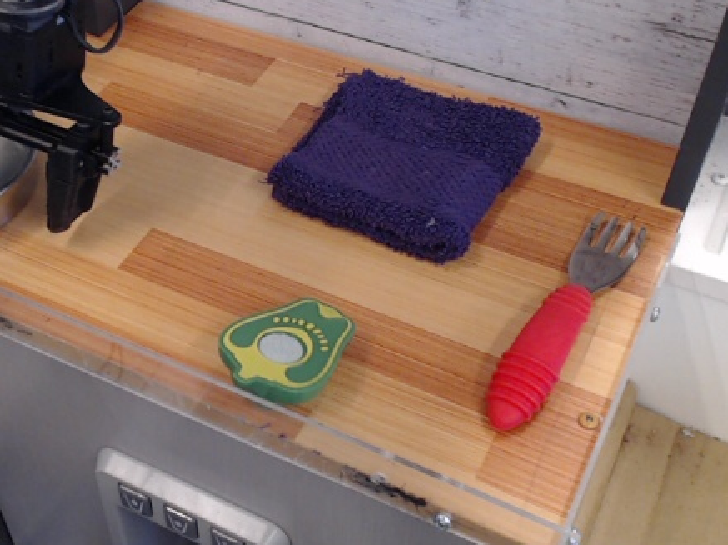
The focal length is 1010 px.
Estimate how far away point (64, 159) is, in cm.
44.7
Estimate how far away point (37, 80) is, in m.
0.442
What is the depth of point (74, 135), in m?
0.449
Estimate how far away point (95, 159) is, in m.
0.452
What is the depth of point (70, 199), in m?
0.460
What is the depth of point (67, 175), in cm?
45.1
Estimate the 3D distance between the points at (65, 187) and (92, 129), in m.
0.029
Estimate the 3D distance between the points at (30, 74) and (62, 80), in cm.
2.7
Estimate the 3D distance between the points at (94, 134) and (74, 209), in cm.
4.5
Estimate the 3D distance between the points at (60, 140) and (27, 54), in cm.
4.1
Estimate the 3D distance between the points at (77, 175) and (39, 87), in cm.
4.2
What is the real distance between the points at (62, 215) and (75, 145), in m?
0.038
